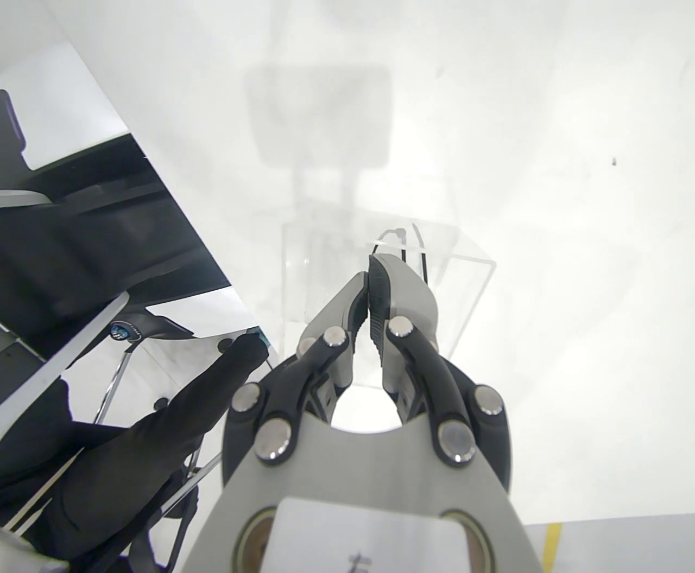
The 3D distance between point (145, 412) and point (485, 374) comes to 1.859 m.
The 3D distance between point (122, 472) and point (157, 131) comes to 0.872 m.
The 3D distance between point (471, 332) and point (649, 376) comes to 0.151 m.
The camera sees point (122, 472) at a depth of 0.579 m.
